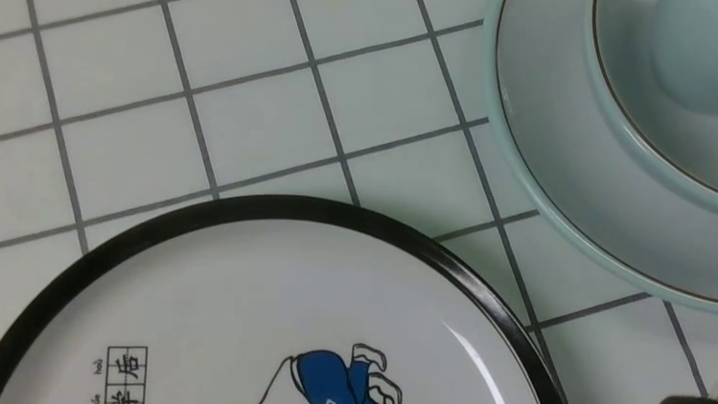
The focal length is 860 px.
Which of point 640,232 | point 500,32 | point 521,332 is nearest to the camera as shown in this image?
point 521,332

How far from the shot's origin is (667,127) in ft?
1.00

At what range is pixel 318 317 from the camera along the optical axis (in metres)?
0.29

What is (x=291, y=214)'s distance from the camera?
0.934 ft

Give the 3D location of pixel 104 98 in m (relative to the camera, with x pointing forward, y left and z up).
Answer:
(0.321, 0.092, 0.037)

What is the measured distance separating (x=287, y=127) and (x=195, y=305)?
0.07 meters

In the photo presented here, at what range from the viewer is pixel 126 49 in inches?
12.91

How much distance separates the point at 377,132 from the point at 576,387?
0.12 metres

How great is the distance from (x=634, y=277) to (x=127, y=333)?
0.549 feet

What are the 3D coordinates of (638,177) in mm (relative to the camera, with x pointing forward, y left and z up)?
(301, -98, 9)

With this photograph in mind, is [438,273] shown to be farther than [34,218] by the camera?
No

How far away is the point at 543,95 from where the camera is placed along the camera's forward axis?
1.027ft

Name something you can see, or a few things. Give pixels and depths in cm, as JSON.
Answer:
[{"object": "cartoon plate", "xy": [205, 299], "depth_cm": 28.8}]

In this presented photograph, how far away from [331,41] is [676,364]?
0.563 ft

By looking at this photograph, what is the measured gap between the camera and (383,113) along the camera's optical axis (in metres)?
0.32

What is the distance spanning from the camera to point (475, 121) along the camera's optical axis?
0.32 metres

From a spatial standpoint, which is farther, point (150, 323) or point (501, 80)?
point (501, 80)

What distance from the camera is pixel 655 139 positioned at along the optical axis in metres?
0.30
